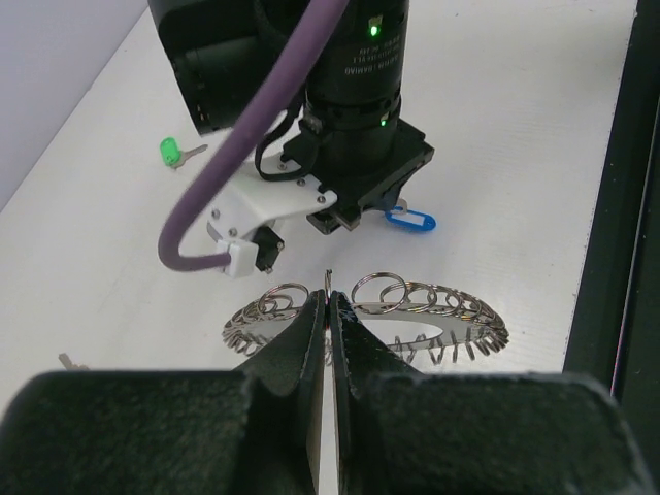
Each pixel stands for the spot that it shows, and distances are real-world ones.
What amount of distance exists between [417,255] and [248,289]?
16.9 cm

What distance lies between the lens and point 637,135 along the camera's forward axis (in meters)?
0.367

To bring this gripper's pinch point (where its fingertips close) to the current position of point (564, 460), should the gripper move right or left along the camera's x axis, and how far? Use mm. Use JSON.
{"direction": "right", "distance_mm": 19}

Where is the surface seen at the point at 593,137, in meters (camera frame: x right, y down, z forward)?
(0.245, -0.109, 0.375)

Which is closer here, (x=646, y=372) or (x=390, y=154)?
(x=390, y=154)

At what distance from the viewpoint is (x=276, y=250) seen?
0.257 m

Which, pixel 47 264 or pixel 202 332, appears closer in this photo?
pixel 202 332

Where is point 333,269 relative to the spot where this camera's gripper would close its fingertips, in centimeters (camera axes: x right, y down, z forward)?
(0.3, -0.2, 23.9)

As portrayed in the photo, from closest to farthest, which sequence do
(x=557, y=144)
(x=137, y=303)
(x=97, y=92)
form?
(x=557, y=144) < (x=137, y=303) < (x=97, y=92)

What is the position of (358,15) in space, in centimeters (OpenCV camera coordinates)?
(1.1, -10.4, 17.6)

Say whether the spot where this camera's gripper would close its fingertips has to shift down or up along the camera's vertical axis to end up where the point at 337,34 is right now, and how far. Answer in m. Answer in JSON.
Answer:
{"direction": "up", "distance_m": 0.116}

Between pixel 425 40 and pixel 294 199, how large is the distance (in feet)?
1.143

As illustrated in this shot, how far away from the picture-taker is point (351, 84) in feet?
0.675

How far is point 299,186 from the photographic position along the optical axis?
0.829 ft

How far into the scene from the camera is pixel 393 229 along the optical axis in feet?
1.277

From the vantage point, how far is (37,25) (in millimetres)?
547

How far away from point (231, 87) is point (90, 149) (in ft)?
1.580

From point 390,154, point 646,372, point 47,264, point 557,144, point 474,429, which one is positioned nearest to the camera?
point 474,429

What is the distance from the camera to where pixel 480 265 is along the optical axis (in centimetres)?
35.3

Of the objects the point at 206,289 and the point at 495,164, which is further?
the point at 206,289

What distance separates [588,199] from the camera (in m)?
0.353

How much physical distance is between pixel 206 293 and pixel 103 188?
0.236 m

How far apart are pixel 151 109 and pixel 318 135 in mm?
421

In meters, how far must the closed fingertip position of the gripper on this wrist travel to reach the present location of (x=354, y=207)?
0.114

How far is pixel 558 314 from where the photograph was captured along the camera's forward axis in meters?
0.322

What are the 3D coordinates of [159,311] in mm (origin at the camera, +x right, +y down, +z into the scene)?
(-181, 61, 422)
